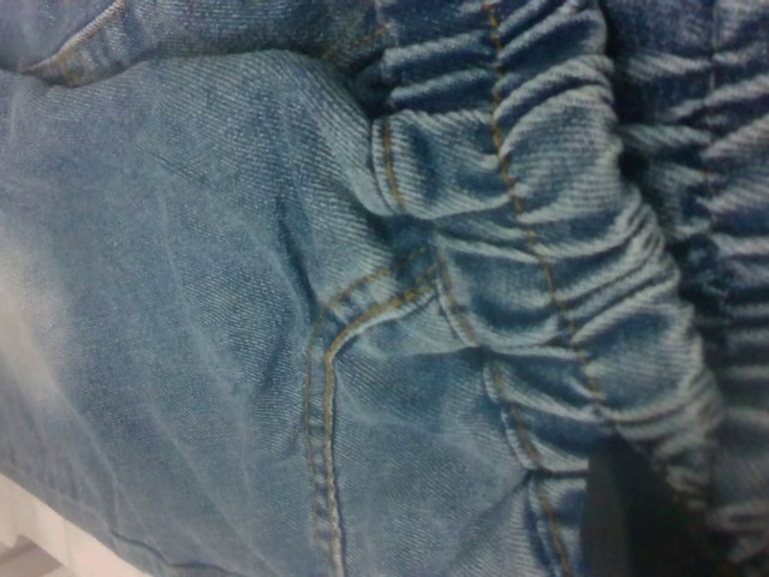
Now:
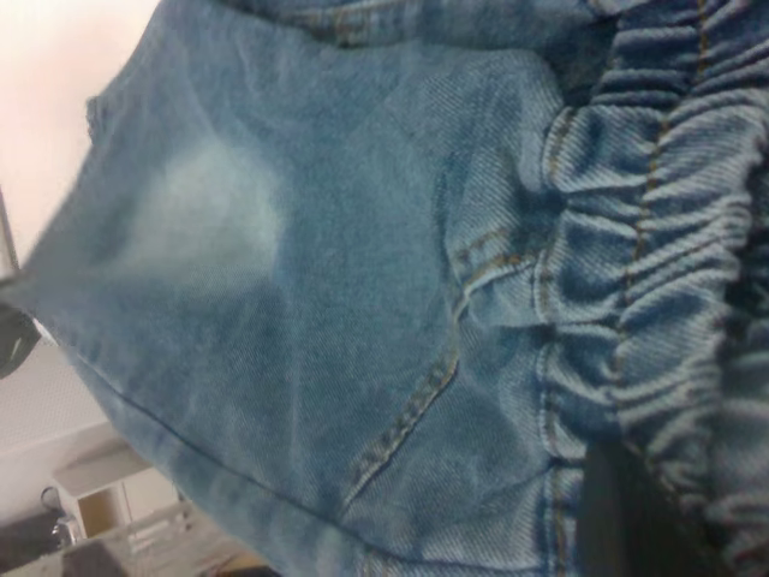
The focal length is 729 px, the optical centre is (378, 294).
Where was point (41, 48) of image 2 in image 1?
out of view
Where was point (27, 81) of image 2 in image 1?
out of view
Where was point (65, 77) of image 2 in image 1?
out of view
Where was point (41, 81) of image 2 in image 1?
out of view
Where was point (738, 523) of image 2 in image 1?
on the gripper
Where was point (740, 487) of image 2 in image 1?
on the gripper
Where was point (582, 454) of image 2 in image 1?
moved
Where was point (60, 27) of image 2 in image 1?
out of view
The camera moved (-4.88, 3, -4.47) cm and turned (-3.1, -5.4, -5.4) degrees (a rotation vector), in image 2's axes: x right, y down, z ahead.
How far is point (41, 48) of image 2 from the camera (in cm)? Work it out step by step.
In image 1: out of view, so can't triangulate
Depth ≈ 58.9 cm
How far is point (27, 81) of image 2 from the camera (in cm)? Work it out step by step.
In image 1: out of view, so can't triangulate
Depth ≈ 64.1 cm
